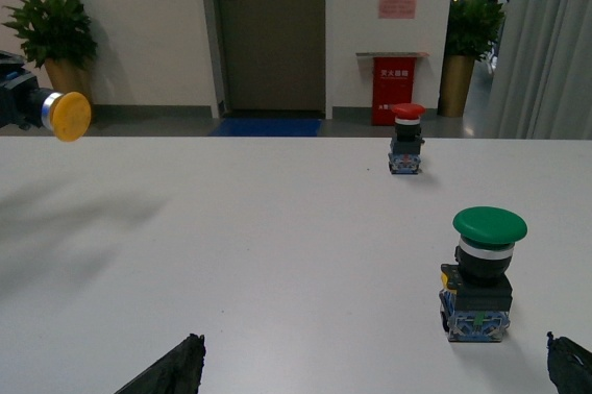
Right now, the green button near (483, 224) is 0.139 metres from the gripper tips.
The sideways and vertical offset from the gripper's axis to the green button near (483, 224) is 0.069 metres to the right and 0.024 metres down.
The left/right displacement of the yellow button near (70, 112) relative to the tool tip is 0.226 metres to the left.
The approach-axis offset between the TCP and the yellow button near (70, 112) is 0.275 metres.
